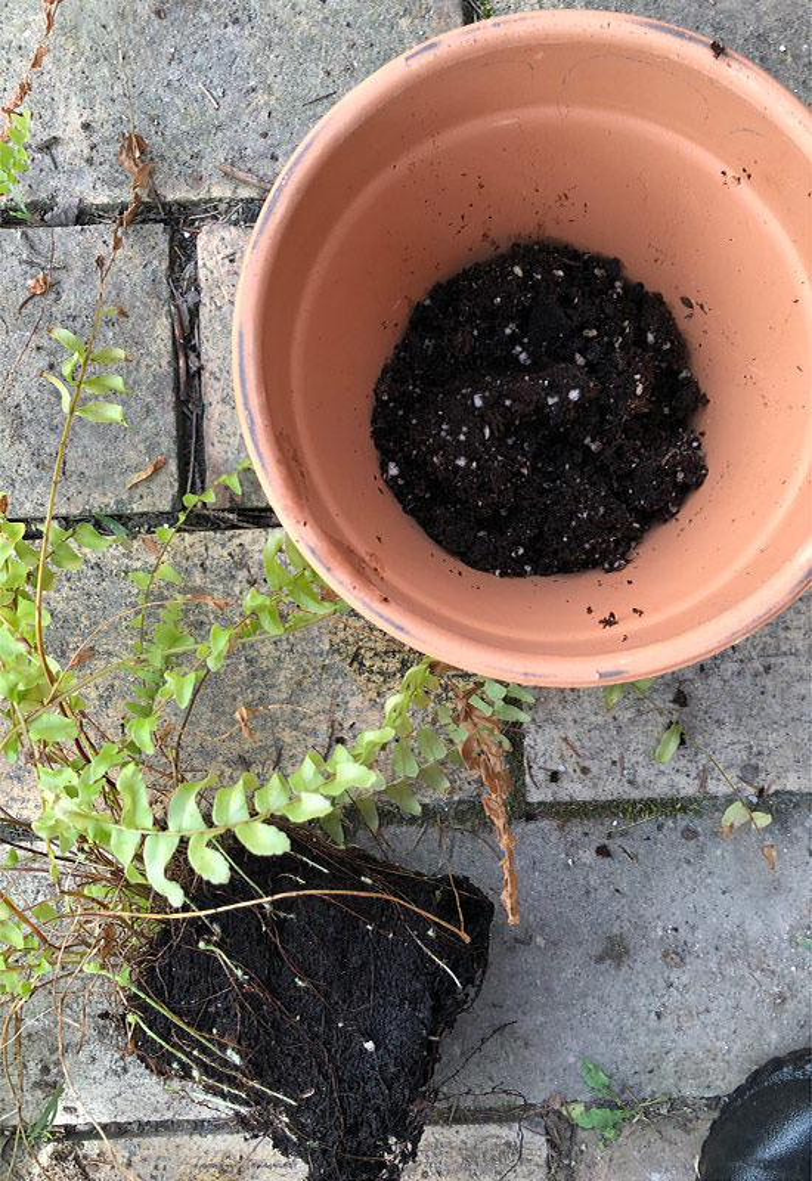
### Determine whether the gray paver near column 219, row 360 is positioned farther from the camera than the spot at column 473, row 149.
yes

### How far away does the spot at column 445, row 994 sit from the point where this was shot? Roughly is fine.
42 cm

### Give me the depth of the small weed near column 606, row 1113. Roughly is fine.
47 cm

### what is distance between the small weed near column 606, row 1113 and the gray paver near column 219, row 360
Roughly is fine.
31 cm

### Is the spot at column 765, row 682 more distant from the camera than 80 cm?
no

